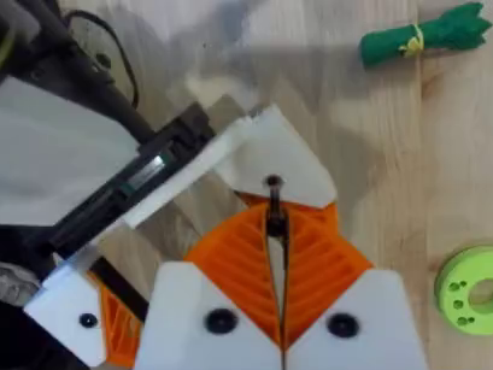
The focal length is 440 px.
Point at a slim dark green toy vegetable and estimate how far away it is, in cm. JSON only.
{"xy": [453, 31], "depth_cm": 34.0}
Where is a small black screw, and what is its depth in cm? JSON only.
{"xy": [219, 321], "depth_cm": 13.8}
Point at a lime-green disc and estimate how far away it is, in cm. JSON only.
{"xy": [485, 263], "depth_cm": 40.4}
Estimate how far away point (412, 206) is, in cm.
40.8
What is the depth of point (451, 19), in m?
0.341
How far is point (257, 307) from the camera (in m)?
0.150
